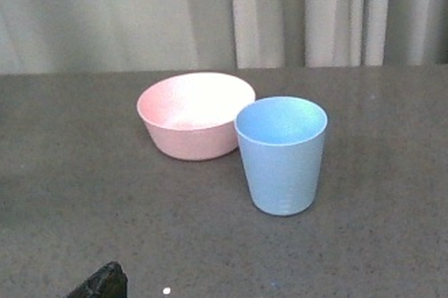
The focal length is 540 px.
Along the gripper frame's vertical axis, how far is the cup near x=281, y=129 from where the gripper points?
The gripper should go 15.7 centimeters down.
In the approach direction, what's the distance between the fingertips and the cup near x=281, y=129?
Still 35.8 centimeters.
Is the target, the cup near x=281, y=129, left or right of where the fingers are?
Hmm, left.
